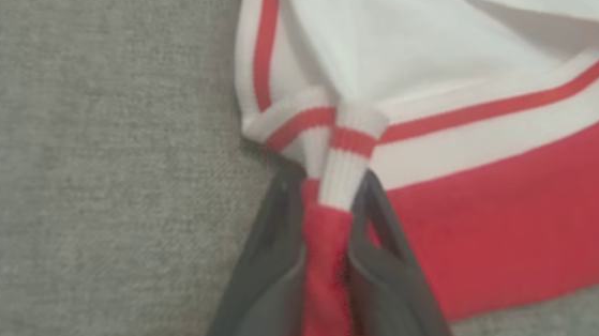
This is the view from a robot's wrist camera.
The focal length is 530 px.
> How far away does the spot at column 446, row 198 sit from the point where this was shot?
(a) 10.7 cm
(b) 23.4 cm
(c) 34.5 cm
(d) 15.8 cm
a
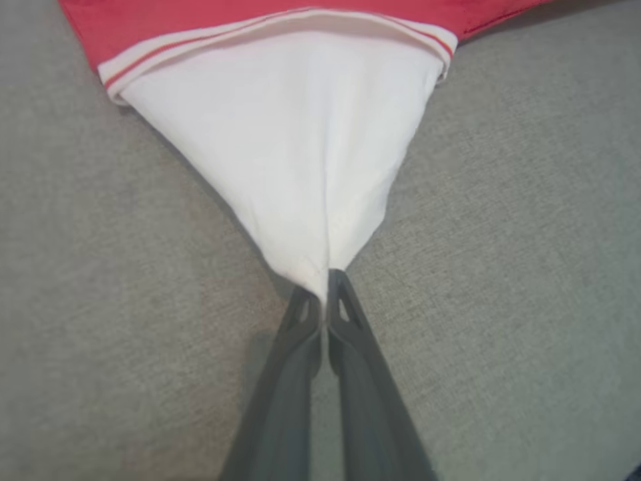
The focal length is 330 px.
> How far away does the spot at column 523, row 99 sit from the point where this was shot?
(a) 7.5 cm
(b) 17.0 cm
(c) 11.3 cm
b
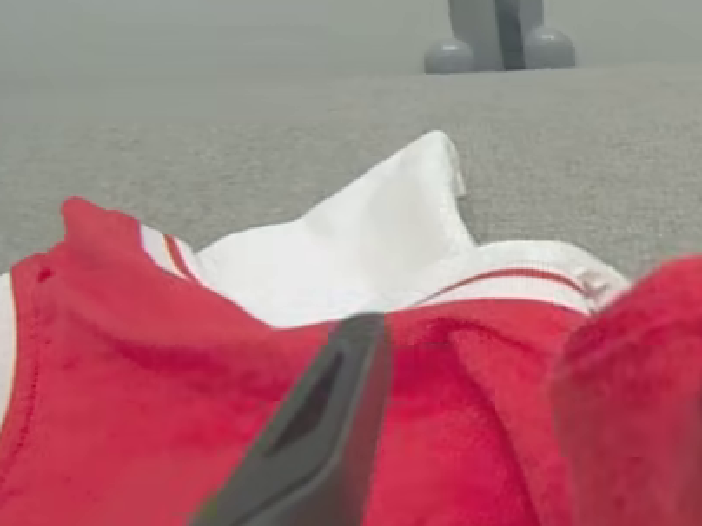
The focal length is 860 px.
> How far away does the spot at column 379, row 19 sit from the point where this was shot?
(a) 41.2 cm
(b) 66.3 cm
b
